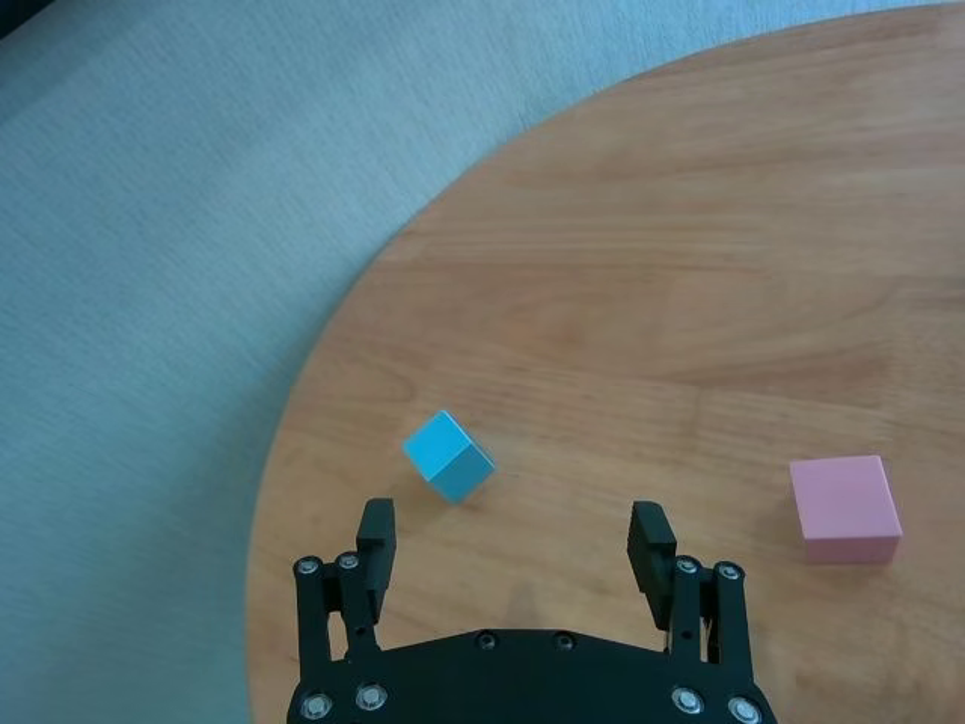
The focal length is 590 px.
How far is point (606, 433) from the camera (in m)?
0.299
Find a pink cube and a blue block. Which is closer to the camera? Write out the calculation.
Pink cube: pixel (846, 506), depth ~ 20.8 cm
Blue block: pixel (444, 453), depth ~ 29.6 cm
Comparison: 20.8 < 29.6
Closer: pink cube
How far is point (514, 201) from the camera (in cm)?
44.0
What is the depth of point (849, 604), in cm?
21.7
